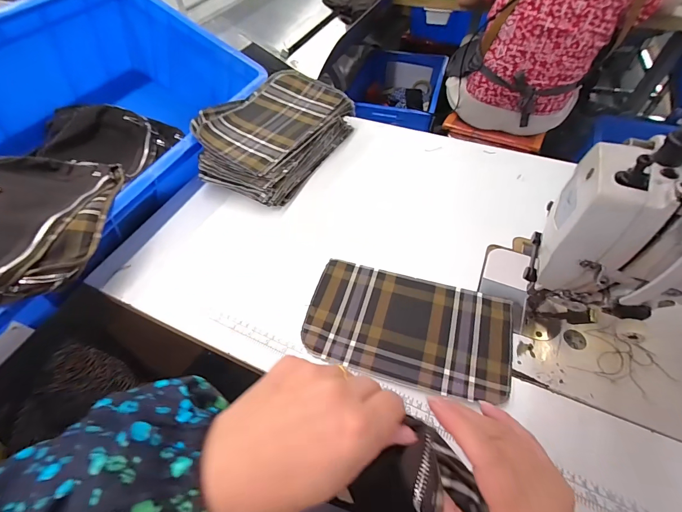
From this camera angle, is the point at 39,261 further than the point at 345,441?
Yes

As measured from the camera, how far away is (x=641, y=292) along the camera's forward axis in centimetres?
22.5

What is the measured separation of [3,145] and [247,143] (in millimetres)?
500

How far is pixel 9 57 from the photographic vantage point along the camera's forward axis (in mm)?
541

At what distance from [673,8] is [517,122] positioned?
1.584 ft

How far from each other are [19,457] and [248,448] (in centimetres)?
17.6

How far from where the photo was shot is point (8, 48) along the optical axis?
53.2 centimetres

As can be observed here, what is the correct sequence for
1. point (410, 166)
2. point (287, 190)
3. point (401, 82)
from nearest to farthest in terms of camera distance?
point (287, 190), point (410, 166), point (401, 82)

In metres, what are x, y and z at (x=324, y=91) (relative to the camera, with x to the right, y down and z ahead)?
(-0.030, -0.308, 0.598)

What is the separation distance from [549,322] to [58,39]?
93.8cm

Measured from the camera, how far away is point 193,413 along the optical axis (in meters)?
0.197

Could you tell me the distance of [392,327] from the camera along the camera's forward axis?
40.3 cm

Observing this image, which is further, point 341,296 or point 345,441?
point 341,296

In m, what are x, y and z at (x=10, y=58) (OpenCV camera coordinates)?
(-0.560, -0.333, 0.542)

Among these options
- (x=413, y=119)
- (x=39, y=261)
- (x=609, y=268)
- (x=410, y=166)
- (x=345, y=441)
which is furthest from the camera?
(x=413, y=119)

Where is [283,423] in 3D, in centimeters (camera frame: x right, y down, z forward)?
(-3.1, 9.1, 17.4)

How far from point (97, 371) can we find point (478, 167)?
91.7 cm

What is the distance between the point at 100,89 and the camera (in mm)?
716

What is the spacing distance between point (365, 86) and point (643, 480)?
1413mm

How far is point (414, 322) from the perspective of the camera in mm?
407

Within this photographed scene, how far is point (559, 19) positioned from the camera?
2.600 ft

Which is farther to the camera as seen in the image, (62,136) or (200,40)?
(200,40)

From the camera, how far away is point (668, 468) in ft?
1.026
